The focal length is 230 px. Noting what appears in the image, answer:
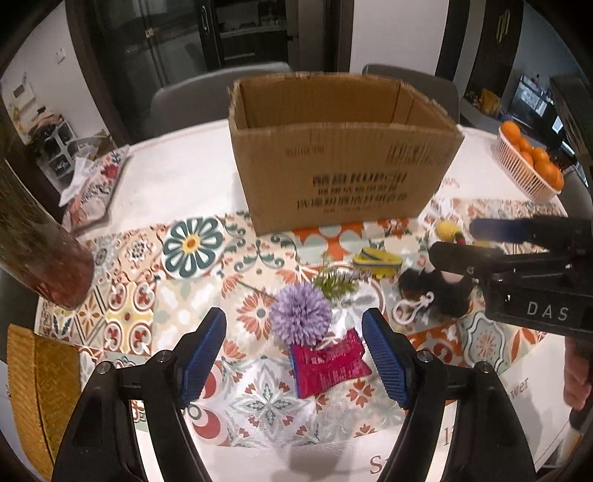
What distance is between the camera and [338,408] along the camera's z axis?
0.609 feet

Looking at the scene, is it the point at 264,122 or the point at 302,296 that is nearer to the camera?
the point at 302,296

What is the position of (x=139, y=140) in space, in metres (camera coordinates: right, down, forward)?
(-1.142, -0.824, 1.252)

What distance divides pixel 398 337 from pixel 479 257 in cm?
6.3

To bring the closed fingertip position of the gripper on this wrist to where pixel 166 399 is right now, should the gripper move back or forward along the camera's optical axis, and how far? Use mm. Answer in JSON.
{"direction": "back", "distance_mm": 77}

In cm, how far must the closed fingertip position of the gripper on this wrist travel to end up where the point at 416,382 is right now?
8.1

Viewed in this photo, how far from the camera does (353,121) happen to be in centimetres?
29.2

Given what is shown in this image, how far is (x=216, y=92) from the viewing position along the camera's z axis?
1.375ft

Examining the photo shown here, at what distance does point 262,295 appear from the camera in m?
0.248

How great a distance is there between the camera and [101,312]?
23.3cm

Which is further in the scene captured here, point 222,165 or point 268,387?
point 222,165

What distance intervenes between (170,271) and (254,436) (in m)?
0.220

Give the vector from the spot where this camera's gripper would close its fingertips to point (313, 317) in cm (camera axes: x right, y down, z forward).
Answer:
(1.7, 2.0, 5.5)

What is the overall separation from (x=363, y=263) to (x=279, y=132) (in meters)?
0.157

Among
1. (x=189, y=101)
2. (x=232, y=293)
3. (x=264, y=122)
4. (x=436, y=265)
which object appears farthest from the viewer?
(x=189, y=101)

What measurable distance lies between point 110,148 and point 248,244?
5.198 ft

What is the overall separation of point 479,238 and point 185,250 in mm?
328

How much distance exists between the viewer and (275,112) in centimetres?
26.9

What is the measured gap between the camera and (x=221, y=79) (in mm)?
402

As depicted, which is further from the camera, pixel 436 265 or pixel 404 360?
pixel 436 265

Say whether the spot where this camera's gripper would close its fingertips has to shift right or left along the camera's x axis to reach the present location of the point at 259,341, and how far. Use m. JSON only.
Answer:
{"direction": "left", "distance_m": 0.035}

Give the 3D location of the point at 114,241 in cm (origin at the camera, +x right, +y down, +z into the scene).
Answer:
(-29.9, -1.8, 29.3)

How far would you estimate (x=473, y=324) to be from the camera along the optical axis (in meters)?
0.214

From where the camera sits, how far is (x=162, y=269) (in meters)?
0.266

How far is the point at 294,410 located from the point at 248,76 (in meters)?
0.613

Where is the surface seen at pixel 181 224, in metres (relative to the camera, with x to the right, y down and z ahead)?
(-0.164, -0.040, 0.301)

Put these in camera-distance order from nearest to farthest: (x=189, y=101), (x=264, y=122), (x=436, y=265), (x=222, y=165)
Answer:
(x=436, y=265)
(x=264, y=122)
(x=222, y=165)
(x=189, y=101)
